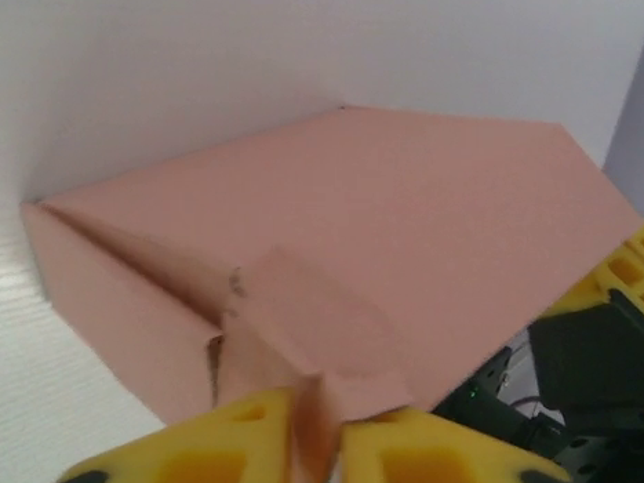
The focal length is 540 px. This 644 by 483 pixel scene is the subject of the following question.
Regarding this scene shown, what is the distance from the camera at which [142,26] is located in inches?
6.38

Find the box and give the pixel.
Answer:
(406, 200)

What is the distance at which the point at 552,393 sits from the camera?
0.20 meters

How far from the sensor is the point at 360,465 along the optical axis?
0.07m

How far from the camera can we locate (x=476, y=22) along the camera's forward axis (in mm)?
301

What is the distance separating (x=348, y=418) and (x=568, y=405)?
0.14m

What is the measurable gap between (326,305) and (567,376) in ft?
0.41

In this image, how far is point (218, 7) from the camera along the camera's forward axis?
7.03 inches

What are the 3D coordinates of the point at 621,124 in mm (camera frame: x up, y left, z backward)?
(130, -333, -612)

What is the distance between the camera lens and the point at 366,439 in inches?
2.87

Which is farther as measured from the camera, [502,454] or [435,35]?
[435,35]

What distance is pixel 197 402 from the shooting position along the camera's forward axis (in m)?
0.12

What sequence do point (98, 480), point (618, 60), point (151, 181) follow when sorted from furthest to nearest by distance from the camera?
point (618, 60), point (151, 181), point (98, 480)

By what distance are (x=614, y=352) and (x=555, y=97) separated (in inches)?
11.97

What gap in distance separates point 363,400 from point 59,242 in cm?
10.1

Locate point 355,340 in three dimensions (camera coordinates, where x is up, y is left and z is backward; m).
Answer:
(-0.017, -0.006, -0.096)

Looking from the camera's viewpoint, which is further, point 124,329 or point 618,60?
point 618,60

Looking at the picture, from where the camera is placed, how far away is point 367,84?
25.3 centimetres
